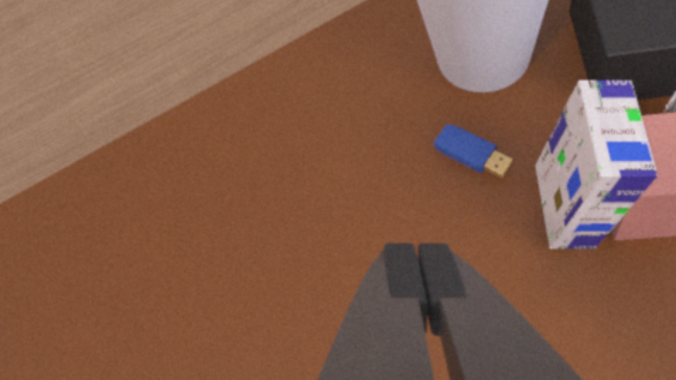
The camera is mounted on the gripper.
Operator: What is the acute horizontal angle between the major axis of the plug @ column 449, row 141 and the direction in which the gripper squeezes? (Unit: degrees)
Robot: 35
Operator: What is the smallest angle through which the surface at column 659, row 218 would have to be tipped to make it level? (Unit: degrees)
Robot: 90
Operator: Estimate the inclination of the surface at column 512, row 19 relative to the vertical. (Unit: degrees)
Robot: 7
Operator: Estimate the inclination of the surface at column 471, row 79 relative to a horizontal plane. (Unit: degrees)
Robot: 82
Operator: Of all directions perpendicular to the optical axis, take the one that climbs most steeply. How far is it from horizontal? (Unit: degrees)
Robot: 29
